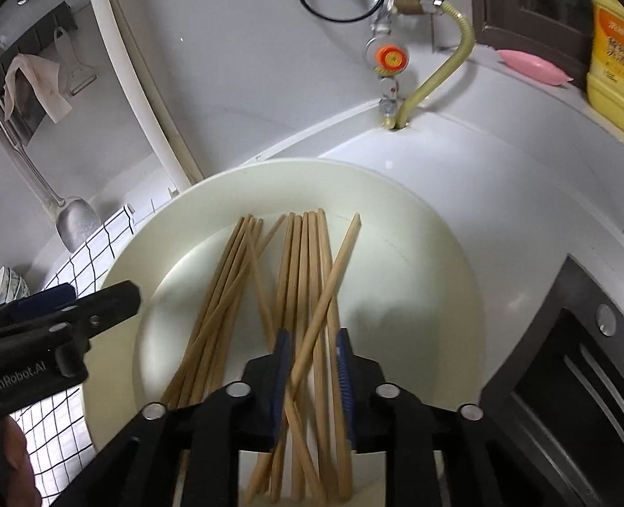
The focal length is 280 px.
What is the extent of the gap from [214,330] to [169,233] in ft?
0.363

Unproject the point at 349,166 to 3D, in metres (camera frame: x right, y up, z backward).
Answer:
(0.030, 0.070, -0.213)

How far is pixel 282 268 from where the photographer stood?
227 mm

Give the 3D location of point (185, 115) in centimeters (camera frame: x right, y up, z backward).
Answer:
(-13.1, 14.7, -23.9)

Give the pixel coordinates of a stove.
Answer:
[579,373]

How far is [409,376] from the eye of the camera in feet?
0.525

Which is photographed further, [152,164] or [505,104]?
[152,164]

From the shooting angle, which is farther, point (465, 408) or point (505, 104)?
point (505, 104)

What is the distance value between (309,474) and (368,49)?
1.378 feet

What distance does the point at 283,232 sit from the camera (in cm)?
25.6

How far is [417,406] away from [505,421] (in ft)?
0.543

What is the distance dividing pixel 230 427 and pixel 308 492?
0.125 metres

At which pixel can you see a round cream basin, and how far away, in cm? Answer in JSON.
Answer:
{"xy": [422, 238], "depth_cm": 18.6}

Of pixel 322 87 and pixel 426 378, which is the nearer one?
pixel 426 378

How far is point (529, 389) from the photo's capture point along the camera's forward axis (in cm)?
15.0

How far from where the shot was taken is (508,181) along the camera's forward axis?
0.282 meters

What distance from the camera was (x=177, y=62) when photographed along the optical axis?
0.643 feet

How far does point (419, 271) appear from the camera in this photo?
0.199m

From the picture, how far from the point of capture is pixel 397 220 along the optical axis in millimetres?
205
